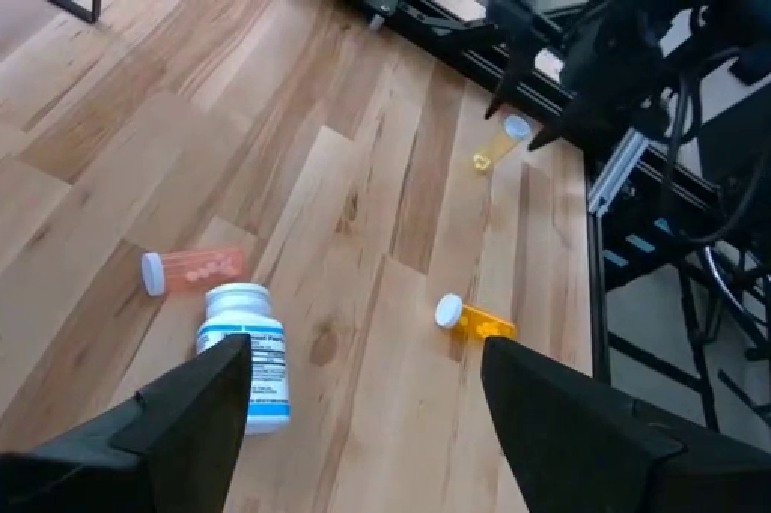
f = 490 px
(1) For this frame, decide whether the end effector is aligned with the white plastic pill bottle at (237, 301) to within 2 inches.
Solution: no
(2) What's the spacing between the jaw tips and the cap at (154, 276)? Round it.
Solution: ~22 centimetres
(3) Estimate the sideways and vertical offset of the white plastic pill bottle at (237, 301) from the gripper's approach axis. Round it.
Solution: 7 centimetres to the left, 6 centimetres down
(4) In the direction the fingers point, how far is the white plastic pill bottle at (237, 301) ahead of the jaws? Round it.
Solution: ~17 centimetres
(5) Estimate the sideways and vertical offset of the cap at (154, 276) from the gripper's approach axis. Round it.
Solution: 12 centimetres to the left, 4 centimetres down
